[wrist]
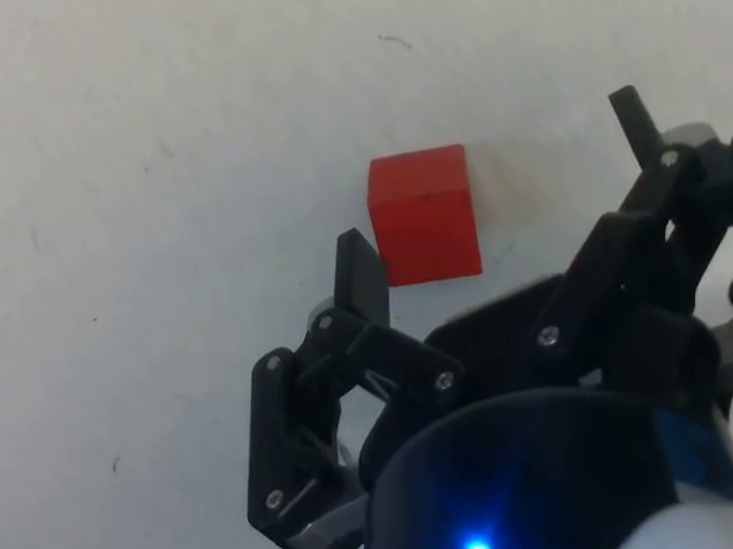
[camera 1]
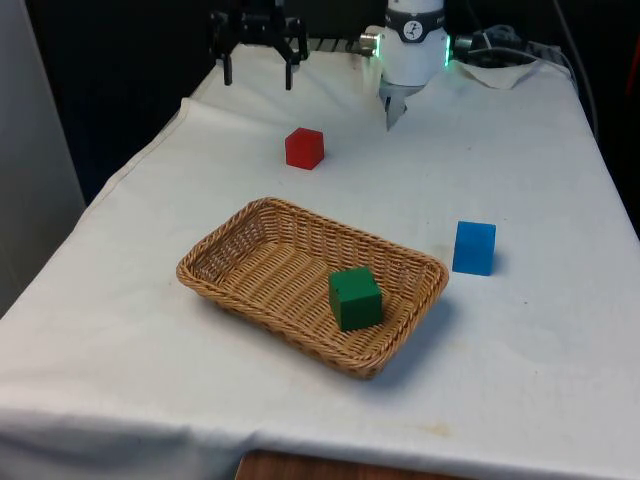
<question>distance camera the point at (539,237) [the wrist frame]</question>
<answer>about 17.2 in</answer>
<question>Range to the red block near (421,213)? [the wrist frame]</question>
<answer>about 14.7 in</answer>
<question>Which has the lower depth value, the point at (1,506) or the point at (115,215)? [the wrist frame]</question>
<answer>the point at (115,215)</answer>
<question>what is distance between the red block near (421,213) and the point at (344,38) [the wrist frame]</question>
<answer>about 3.6 in</answer>
